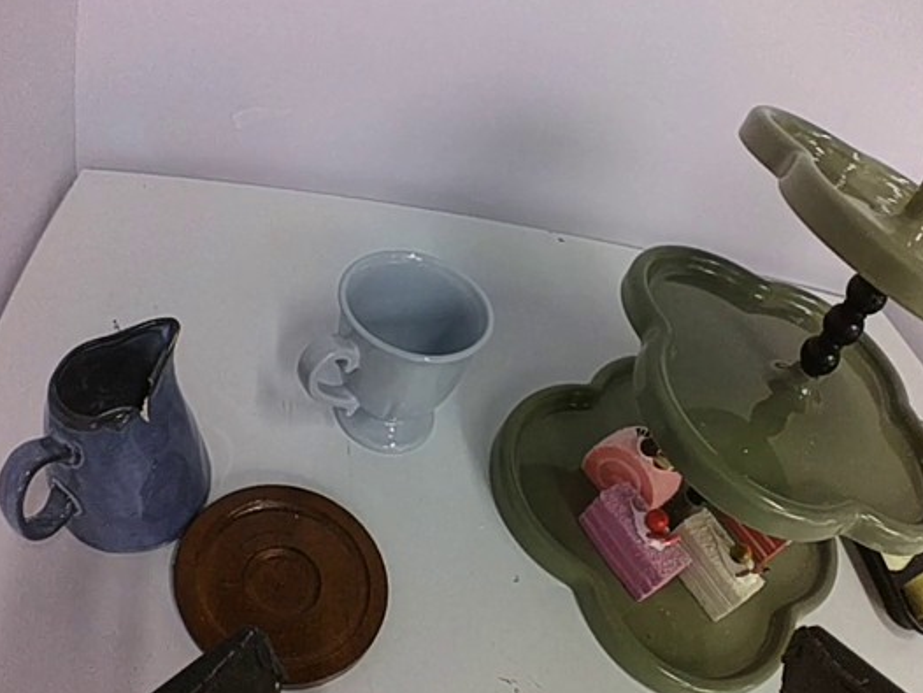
Query: Relative to the gripper in the camera image, which side does the pale mug located at (416, 320) leave unoccupied, right or left?
Result: right
Query: Were both items moved onto the same ray from the camera without changing their distances, which would be the occluded one, the dark blue mug located at (120, 451) or the pink roll cake located at (627, 458)?
Result: the pink roll cake
Query: Which edge of the image, right or left, is the gripper closer to than the dark blue mug located at (120, 451) is?
Result: right
Query: If a box is put right beside the pale mug located at (416, 320) on its left-hand side in the picture, is it horizontally closer to the pink roll cake located at (627, 458) than the pale mug located at (416, 320) is?
Result: no
Query: If the photo were mistakenly rotated 180 degrees and then flipped left-to-right, which side of centre would the pink roll cake located at (627, 458) be on, left or right?
Result: right
Query: If a scanner swept across the photo starting from its left edge, which would it reach first, the dark blue mug located at (120, 451) or the purple cake located at (646, 564)?
Result: the dark blue mug
